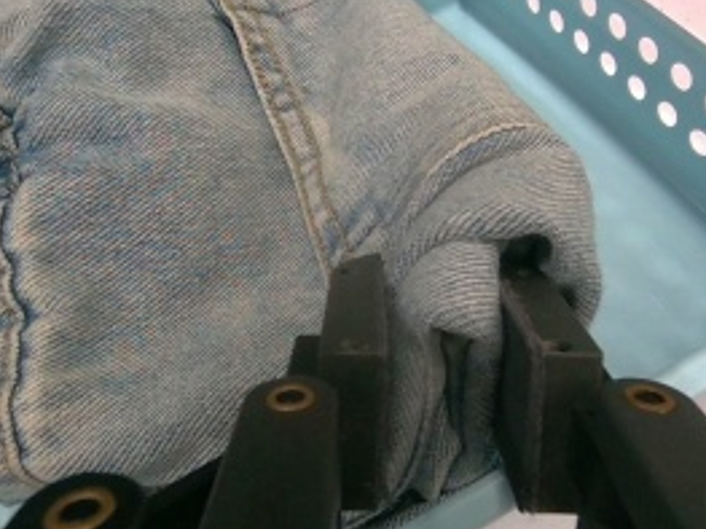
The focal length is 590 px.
A straight line from the surface at [189, 390] to the surface at [675, 41] would be 16.8 cm long.
The surface at [189, 390] appears at a camera distance of 11.0 cm.
Of the surface at [675, 41] and the surface at [546, 449], the more remote from the camera is the surface at [675, 41].
Measured in 3D, the distance from the surface at [481, 302] to the surface at [546, 449] is 2.2 cm.
The camera sees the surface at [540, 162] at a depth of 9.2 cm.
